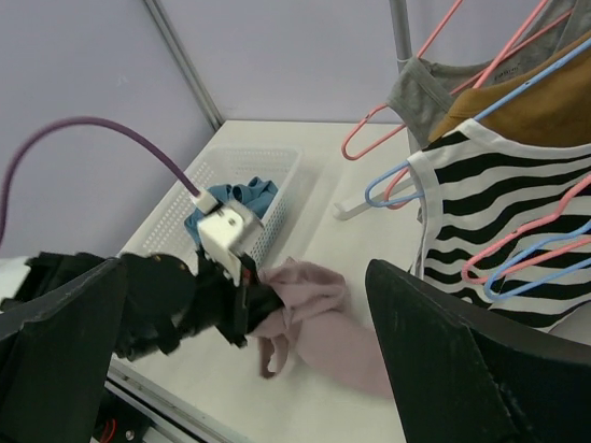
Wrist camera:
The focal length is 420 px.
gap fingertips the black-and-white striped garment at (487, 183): 28 cm.
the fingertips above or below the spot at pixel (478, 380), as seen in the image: Above.
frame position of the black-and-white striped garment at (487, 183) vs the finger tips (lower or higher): Higher.
